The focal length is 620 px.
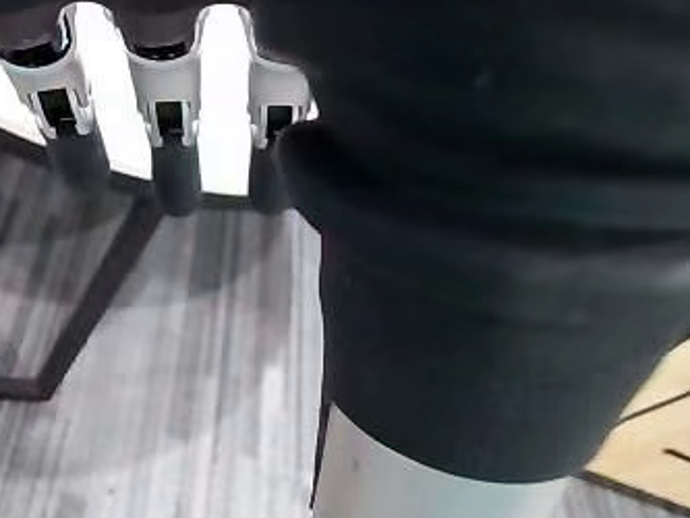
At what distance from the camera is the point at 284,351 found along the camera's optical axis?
809 millimetres

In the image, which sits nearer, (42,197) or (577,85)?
(577,85)

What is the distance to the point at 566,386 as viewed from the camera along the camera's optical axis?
7.6 centimetres

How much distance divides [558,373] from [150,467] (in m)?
0.594

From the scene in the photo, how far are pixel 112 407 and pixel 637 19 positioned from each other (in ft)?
2.059

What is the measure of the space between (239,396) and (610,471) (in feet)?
1.766

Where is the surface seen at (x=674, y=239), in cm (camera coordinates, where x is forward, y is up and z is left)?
(6.9, 0.1, -3.2)

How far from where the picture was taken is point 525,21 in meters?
0.060

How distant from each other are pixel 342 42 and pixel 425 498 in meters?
0.057

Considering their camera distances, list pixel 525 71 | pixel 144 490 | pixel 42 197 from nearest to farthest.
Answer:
pixel 525 71
pixel 144 490
pixel 42 197

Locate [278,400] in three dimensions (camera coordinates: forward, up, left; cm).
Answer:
(75.1, -17.5, 8.1)

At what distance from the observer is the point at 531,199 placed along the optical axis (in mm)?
66

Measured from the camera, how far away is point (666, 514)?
43.64 inches

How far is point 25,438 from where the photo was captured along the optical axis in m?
0.527

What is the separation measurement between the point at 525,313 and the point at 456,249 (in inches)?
0.40

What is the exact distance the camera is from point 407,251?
0.068 metres

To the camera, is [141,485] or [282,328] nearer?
[141,485]

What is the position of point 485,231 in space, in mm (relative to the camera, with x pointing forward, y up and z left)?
(66, 2, -13)

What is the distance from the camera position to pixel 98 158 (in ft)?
0.539

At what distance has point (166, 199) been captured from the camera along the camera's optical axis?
0.628 ft

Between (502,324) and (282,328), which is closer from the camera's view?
(502,324)

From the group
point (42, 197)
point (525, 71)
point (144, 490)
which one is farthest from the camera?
point (42, 197)
